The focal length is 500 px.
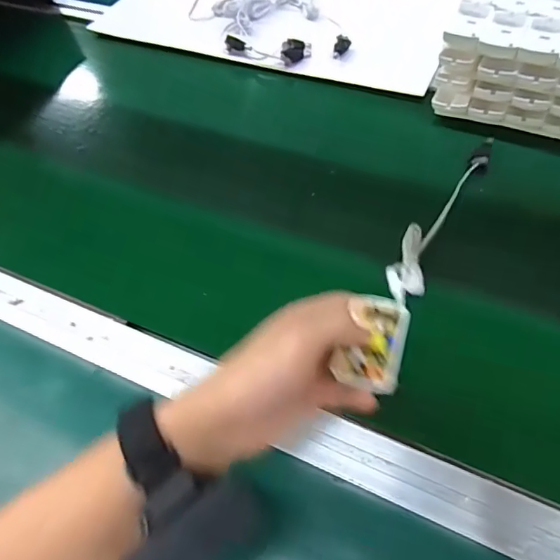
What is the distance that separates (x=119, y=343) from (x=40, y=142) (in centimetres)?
56.1

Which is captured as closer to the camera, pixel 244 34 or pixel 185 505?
pixel 185 505

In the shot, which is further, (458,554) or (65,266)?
(65,266)

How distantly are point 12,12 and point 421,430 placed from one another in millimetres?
821

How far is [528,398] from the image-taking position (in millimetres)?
458

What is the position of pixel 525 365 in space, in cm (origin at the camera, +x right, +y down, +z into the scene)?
(23.4, 8.1, 46.8)

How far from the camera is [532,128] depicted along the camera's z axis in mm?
510

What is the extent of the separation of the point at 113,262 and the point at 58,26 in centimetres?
39.4

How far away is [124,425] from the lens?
11.49 inches

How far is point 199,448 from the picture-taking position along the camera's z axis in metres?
0.29

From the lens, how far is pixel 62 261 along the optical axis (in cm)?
86.8

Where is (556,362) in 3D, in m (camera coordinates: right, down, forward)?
(0.255, 0.076, 0.450)

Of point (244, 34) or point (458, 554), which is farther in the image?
point (244, 34)

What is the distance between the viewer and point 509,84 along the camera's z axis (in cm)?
50.1

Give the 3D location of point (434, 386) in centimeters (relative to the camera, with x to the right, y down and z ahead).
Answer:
(16.0, 10.9, 51.1)

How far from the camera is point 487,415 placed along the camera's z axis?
1.561ft

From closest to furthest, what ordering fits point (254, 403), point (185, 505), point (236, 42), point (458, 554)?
point (185, 505)
point (254, 403)
point (458, 554)
point (236, 42)

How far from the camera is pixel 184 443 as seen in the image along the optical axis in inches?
11.32

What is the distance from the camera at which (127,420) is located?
29.3cm

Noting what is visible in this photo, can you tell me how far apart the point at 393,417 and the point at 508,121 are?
1.112 ft

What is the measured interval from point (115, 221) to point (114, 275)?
0.09 meters

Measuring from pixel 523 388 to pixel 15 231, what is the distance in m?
0.77

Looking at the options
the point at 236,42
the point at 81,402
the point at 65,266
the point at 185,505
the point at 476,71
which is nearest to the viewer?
the point at 185,505
